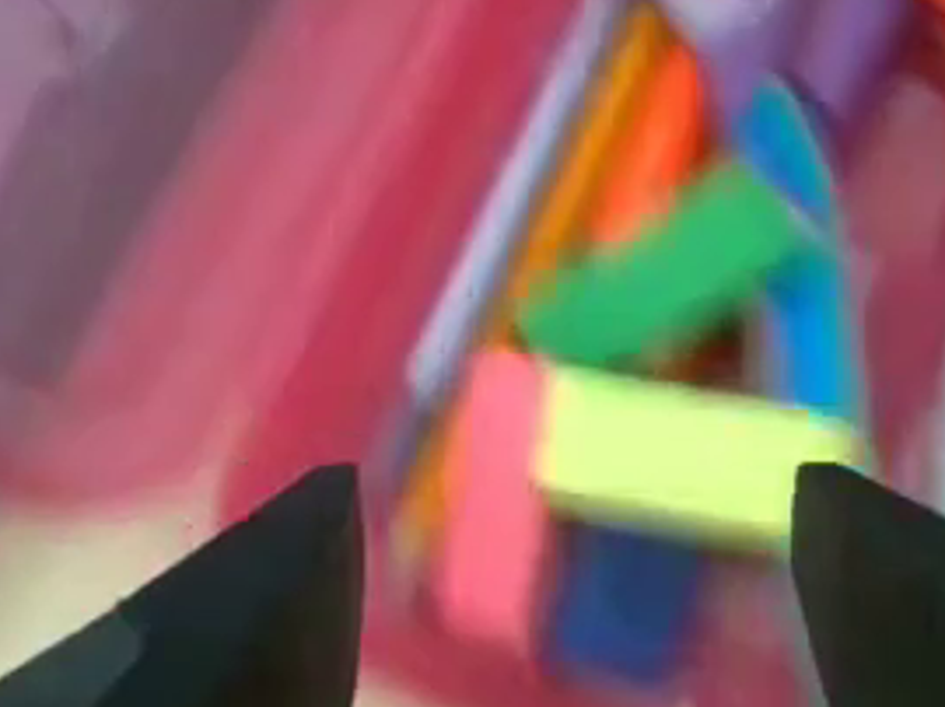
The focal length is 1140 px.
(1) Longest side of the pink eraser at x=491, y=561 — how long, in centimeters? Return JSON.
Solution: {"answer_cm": 4.7}
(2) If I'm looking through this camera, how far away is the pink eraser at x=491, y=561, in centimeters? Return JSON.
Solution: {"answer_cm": 17.9}
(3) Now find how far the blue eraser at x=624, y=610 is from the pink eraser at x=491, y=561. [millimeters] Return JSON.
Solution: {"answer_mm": 22}
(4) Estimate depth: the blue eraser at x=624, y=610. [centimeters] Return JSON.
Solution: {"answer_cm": 17.7}
